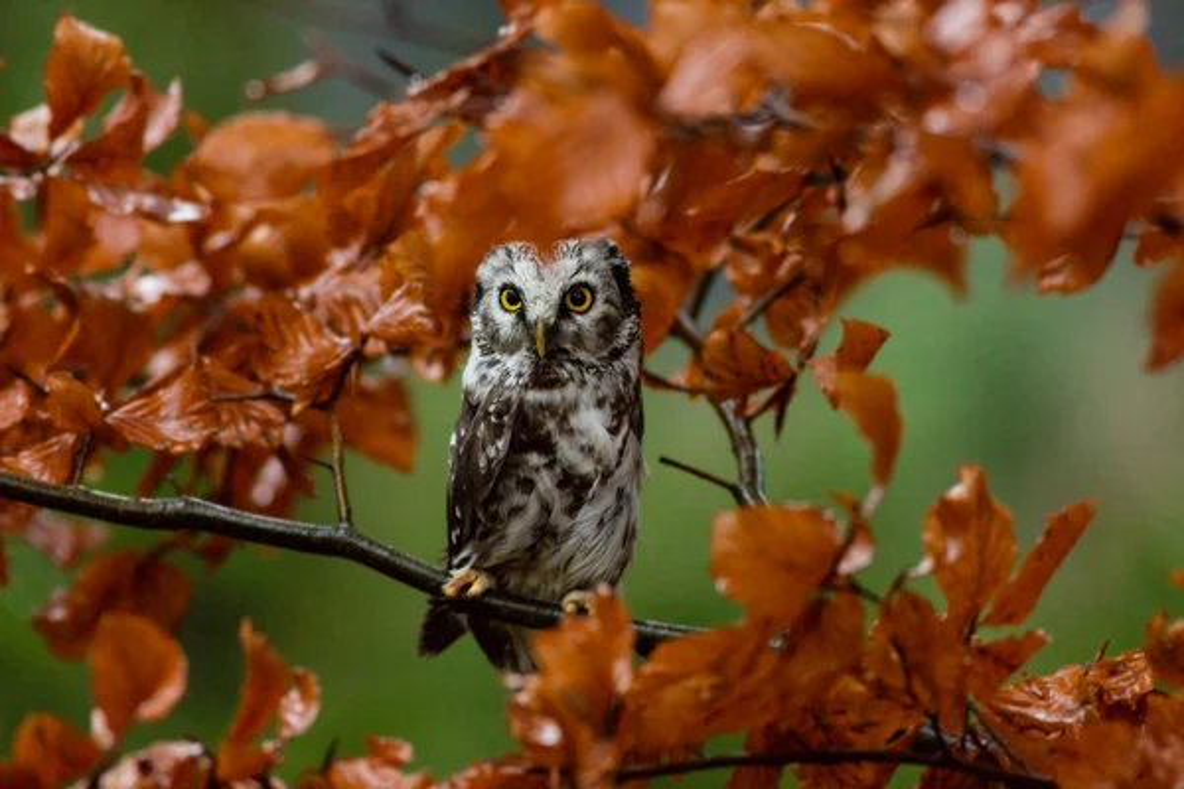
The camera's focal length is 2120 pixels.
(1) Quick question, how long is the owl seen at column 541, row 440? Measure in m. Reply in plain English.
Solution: 0.235 meters or so.
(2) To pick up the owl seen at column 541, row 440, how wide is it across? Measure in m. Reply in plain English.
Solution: The owl seen at column 541, row 440: about 0.100 meters.
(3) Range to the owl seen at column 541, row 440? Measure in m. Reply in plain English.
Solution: The depth is 1.149 meters.
